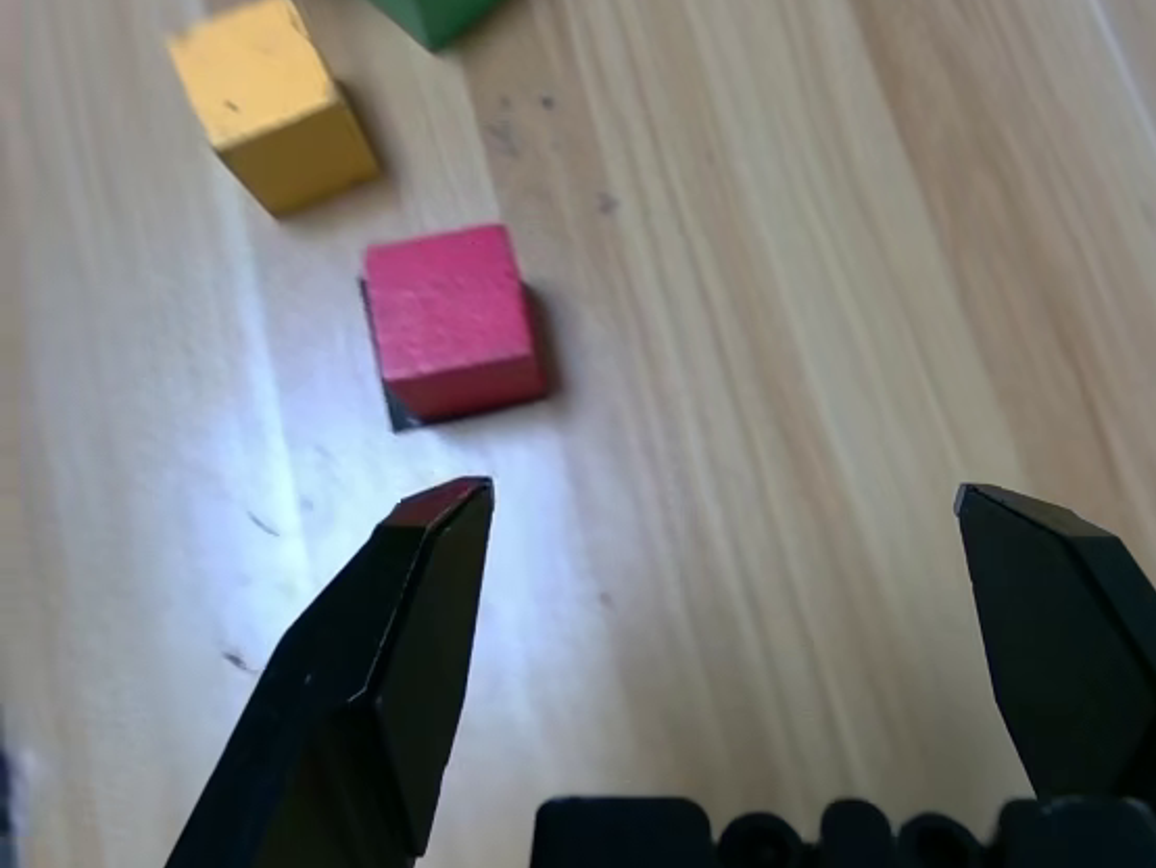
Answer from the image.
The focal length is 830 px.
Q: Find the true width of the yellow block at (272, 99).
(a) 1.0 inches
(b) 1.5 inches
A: b
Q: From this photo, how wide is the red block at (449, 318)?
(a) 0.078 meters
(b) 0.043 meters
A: b
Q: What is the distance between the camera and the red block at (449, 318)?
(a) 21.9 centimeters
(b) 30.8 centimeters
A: a
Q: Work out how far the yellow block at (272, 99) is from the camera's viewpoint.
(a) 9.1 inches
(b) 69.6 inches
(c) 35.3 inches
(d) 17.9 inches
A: a
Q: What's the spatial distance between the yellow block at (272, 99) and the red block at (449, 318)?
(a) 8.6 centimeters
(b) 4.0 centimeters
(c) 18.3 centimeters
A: a
